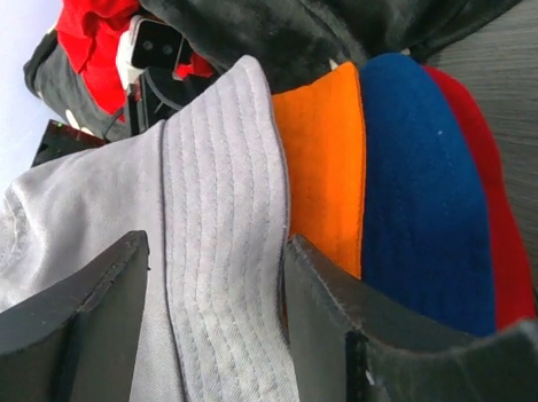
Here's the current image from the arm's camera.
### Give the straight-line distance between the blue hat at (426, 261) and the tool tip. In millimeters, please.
I estimate 70 mm.

